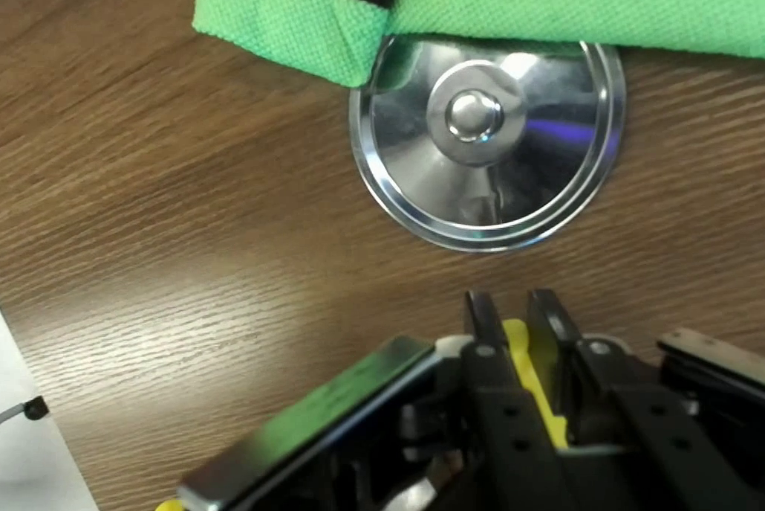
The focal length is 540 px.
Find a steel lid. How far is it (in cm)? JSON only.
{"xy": [481, 190], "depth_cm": 19.7}
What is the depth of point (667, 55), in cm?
17.1
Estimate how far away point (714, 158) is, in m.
0.17
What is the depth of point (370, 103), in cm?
20.2
